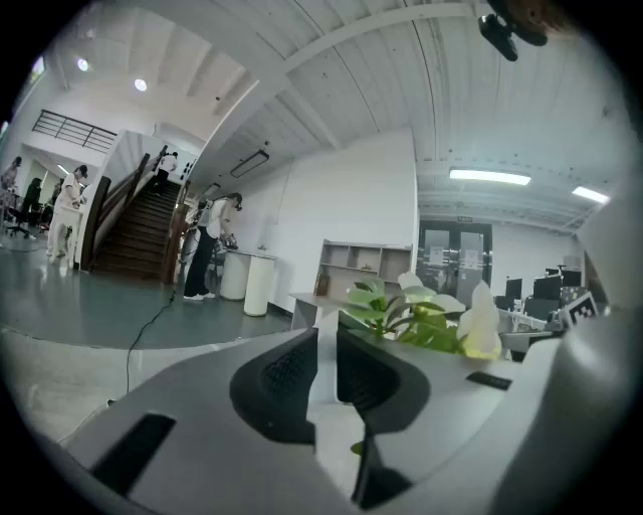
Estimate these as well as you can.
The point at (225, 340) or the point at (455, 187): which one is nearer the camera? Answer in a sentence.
The point at (225, 340) sits closer.

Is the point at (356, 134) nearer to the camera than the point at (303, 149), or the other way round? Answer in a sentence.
The point at (356, 134) is in front.

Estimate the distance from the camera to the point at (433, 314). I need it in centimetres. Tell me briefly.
Maybe 11 centimetres.

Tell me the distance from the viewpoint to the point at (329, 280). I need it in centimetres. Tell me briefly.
Close to 163 centimetres.

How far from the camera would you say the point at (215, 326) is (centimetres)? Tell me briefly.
Somewhere near 114 centimetres.

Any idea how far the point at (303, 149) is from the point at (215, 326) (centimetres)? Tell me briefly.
Around 276 centimetres, point to point.

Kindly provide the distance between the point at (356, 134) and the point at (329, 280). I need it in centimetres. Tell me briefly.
Around 199 centimetres.

